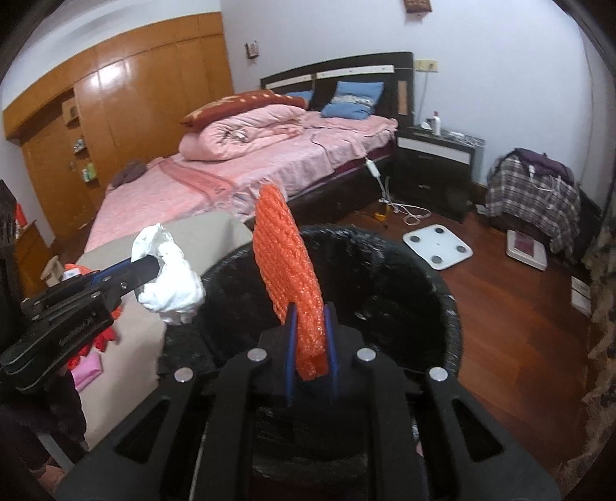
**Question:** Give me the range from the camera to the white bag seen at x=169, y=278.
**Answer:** 133 mm.

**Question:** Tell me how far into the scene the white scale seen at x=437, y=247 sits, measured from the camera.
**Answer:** 1035 mm.

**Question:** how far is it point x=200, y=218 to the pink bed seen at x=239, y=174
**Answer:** 506 mm.

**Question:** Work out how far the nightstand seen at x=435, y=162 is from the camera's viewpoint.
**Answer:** 1111 mm.

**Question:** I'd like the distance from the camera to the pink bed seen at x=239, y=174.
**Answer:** 940 mm.

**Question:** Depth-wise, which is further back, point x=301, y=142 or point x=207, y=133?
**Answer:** Point x=301, y=142.

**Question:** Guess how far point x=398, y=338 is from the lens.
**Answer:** 301 mm.

